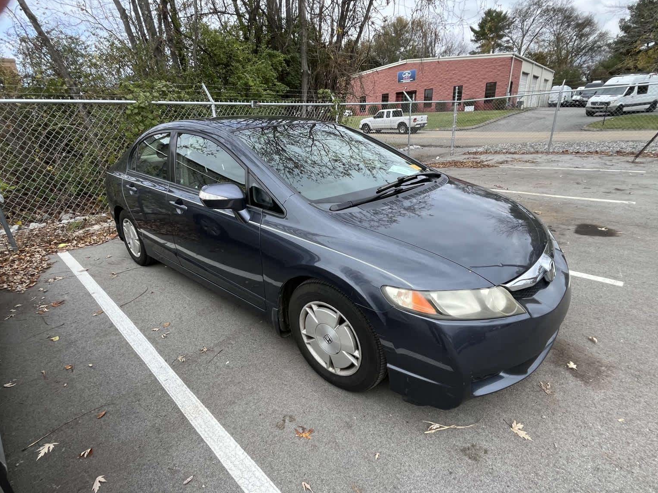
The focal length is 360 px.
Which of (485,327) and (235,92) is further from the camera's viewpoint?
(235,92)

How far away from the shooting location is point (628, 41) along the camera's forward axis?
17.4 m

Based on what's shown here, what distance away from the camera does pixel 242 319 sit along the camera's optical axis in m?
3.12

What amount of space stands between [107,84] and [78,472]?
755 cm

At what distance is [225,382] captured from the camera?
2415 millimetres

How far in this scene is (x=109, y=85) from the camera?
7174 mm

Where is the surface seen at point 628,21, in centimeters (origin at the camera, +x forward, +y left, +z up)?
(3227, -2619, 1965)

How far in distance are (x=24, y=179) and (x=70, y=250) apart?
1954 mm

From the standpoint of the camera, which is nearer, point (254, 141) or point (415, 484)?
point (415, 484)

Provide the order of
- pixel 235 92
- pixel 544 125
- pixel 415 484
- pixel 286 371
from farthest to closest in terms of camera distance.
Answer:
pixel 544 125 → pixel 235 92 → pixel 286 371 → pixel 415 484

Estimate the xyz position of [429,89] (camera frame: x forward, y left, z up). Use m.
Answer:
(36.09, -9.92, 15.47)

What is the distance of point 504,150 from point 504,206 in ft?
38.3

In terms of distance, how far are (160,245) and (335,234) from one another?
2.21 m

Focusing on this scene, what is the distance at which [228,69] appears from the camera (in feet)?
28.2

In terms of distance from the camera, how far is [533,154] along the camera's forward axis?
38.2ft

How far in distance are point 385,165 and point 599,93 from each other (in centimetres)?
2564

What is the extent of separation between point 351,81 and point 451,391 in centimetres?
987

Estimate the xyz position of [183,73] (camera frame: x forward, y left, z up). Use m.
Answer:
(8.02, 3.21, 3.82)

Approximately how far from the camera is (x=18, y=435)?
6.77ft

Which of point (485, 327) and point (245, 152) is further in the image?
point (245, 152)

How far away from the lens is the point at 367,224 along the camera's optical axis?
84.4 inches

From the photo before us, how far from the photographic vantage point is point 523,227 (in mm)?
2348

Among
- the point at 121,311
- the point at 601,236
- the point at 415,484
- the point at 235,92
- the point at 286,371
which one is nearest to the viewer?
the point at 415,484
